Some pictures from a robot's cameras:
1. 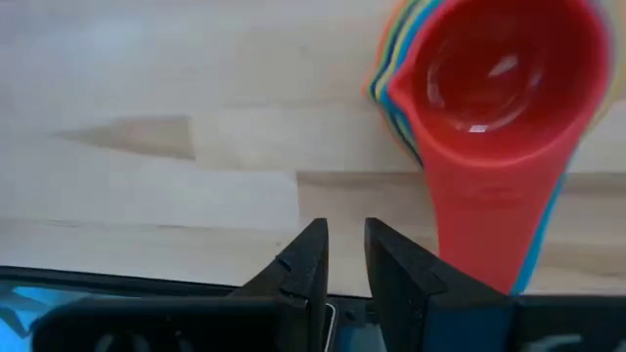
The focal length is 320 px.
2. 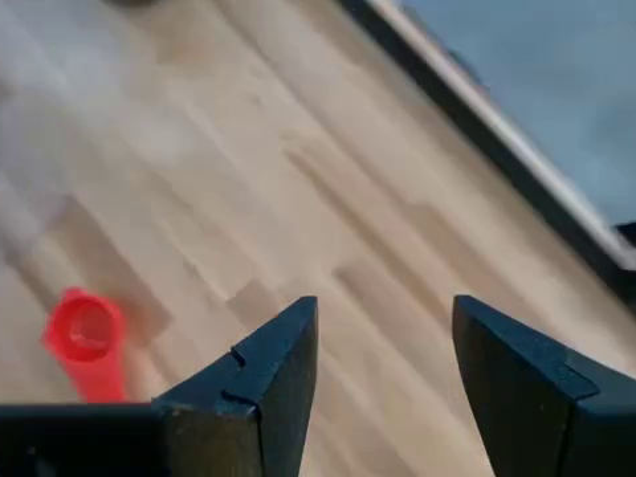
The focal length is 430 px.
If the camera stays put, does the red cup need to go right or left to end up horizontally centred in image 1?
Left

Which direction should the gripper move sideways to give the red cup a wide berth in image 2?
Right

